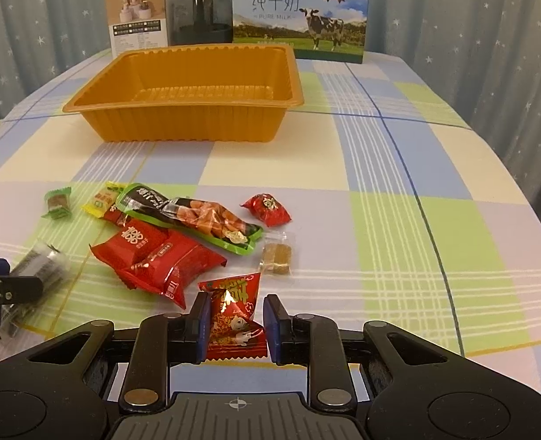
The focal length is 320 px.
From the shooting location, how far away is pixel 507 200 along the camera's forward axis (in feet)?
1.05

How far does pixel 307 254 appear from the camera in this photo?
25.7 cm

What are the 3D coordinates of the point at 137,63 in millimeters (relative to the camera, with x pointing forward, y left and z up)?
(455, 208, 253)

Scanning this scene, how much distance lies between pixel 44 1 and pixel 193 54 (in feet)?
2.38

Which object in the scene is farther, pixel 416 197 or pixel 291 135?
pixel 291 135

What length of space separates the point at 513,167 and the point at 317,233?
1.13m

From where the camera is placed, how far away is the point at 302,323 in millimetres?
98

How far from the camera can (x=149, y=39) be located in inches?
23.74

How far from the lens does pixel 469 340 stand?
0.20 metres

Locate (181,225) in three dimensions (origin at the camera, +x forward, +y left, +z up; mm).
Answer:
(240, 66, -4)

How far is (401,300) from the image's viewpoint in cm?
22.7

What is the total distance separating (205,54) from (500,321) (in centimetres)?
50.2

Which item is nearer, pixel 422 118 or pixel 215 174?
pixel 215 174

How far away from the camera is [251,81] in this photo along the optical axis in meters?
0.48

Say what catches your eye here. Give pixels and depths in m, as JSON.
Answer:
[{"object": "milk carton", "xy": [300, 15], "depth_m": 0.574}, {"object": "long green sausage pack", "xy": [190, 218], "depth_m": 0.239}, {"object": "dark jar", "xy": [201, 15], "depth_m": 0.574}, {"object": "small white box", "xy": [137, 21], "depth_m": 0.571}, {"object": "small red candy packet", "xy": [236, 315], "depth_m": 0.132}, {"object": "checked cloth", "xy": [393, 182], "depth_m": 0.332}]

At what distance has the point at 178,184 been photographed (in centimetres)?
31.6

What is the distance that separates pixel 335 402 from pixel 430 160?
1.247 ft

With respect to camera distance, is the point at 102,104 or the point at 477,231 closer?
the point at 477,231
